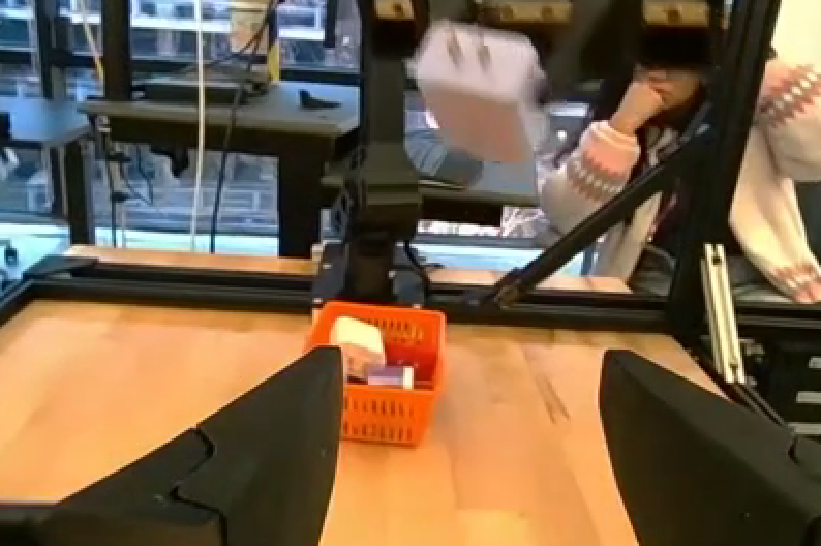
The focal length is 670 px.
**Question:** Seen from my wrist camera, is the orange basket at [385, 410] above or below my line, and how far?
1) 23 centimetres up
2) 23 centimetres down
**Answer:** 2

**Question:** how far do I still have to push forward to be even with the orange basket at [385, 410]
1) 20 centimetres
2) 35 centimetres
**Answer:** 2

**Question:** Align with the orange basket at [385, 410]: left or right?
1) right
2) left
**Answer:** 2

